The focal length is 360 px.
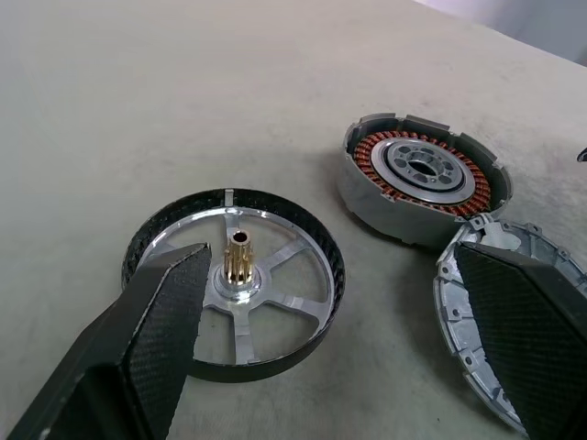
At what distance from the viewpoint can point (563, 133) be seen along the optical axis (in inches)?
12.50

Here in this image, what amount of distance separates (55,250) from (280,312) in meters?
0.098

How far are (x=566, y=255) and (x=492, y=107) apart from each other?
0.214 metres

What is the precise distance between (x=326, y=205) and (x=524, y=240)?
9.7 cm

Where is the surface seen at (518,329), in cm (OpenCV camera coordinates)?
(4.6, 2.2, 7.3)

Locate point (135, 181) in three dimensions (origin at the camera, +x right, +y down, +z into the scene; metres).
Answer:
(-0.084, -0.021, 0.191)

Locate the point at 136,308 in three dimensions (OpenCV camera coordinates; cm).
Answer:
(-2.8, 1.5, 6.4)

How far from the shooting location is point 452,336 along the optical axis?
133 millimetres

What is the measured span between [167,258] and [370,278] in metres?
0.110

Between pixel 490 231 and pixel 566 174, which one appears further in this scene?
pixel 566 174

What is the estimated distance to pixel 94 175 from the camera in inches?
7.45

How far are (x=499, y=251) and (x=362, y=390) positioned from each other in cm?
7.5

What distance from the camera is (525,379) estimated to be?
0.072 m

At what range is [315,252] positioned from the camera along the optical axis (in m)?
0.172

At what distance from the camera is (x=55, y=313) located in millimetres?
133

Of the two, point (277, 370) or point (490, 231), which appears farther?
point (490, 231)

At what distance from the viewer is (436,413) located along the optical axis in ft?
0.419

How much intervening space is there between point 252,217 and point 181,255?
0.099m

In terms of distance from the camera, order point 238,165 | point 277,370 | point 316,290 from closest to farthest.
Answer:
1. point 277,370
2. point 316,290
3. point 238,165

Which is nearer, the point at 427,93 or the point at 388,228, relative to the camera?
the point at 388,228

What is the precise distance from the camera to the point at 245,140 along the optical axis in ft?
0.753

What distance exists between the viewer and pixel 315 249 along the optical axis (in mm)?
172

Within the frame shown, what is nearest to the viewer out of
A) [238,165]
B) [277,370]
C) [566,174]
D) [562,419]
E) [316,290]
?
[562,419]
